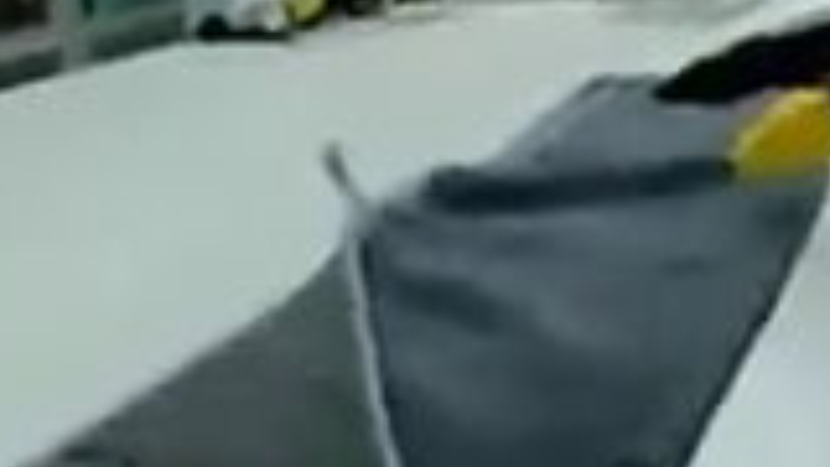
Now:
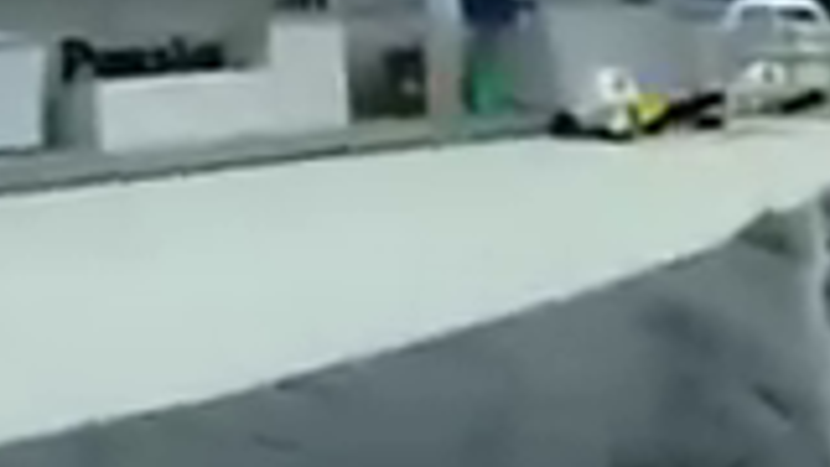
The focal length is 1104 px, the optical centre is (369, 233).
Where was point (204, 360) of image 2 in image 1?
out of view
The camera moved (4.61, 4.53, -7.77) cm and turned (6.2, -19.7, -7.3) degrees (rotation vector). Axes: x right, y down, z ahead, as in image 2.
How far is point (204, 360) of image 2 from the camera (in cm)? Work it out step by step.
Same point in image 1: out of view, so can't triangulate
Estimated depth ≈ 42.6 cm
